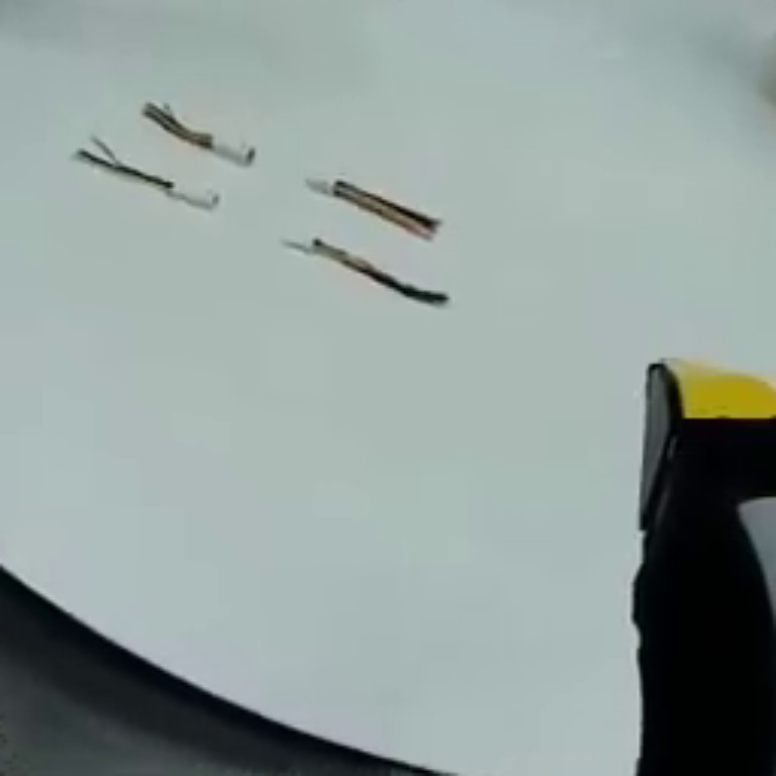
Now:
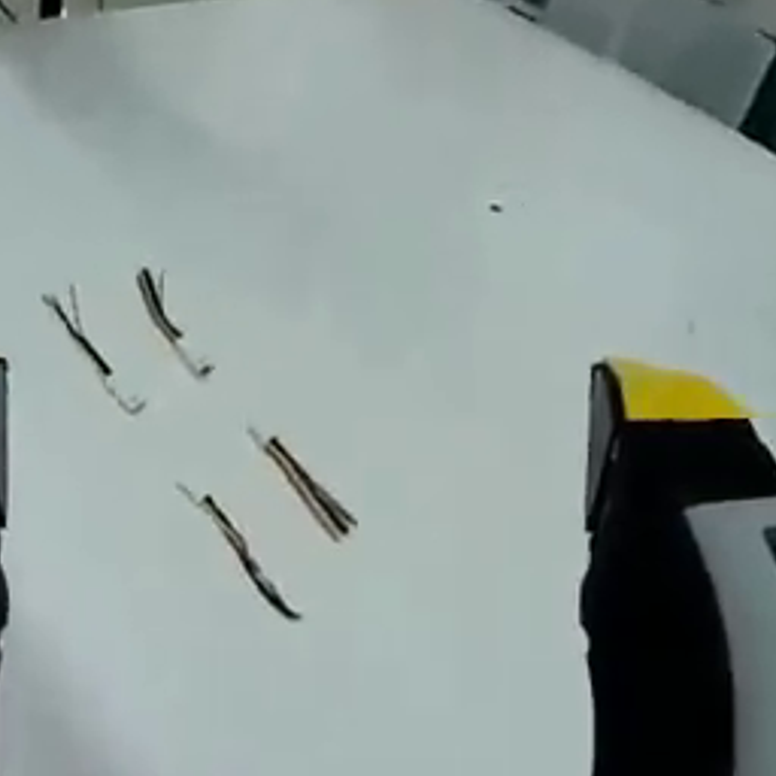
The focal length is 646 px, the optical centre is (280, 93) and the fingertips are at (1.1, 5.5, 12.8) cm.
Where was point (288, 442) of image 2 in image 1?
[350, 180]
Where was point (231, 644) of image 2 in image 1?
[387, 345]
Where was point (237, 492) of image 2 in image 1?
[331, 229]
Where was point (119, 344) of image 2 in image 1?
[163, 163]
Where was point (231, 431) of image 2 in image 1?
[295, 190]
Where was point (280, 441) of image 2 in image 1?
[344, 181]
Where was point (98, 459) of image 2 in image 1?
[194, 248]
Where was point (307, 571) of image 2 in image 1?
[425, 265]
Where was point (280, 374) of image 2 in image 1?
[307, 139]
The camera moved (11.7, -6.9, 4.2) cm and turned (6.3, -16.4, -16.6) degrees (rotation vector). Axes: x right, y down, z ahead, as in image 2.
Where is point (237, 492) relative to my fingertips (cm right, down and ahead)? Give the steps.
Same point in image 1: (331, 229)
Lens distortion: large, but it mostly cancels out here
With the camera's turn undone = (331, 229) rotated by (-6.3, 16.4, 16.6) degrees = (472, 353)
Shift in x = 472 - 237 = 235 px
Pixels from centre = 472 - 280 = 192 px
Depth = (focal length × move right - pixels from centre × move ahead) / shift = (646 × 11.7 - 192 × 4.2) / 235 = (7558.2 - 806.4) / 235 = 6751.8 / 235 = 28.7 cm
Right of the camera ≈ -2.2 cm
Down from the camera ≈ 20.6 cm
Offset = (right, down, depth) - fingertips = (-2.2, 20.6, 28.7) - (1.1, 5.5, 12.8) = (-3.3, 15.1, 15.9) cm
Would closing now pinch that exact spot? no
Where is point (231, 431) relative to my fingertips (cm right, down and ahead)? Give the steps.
Same point in image 1: (295, 190)
Lens distortion: large, but it mostly cancels out here
With the camera's turn undone = (295, 190) rotated by (-6.3, 16.4, 16.6) degrees = (445, 298)
Shift in x = 445 - 231 = 214 px
Pixels from centre = 445 - 280 = 165 px
Depth = (focal length × move right - pixels from centre × move ahead) / shift = (646 × 11.7 - 165 × 4.2) / 214 = (7558.2 - 693) / 214 = 6865.2 / 214 = 32.1 cm
Right of the camera ≈ -2.7 cm
Down from the camera ≈ 18.7 cm
Offset = (right, down, depth) - fingertips = (-2.7, 18.7, 32.1) - (1.1, 5.5, 12.8) = (-3.8, 13.2, 19.3) cm
Would closing now pinch that exact spot? no
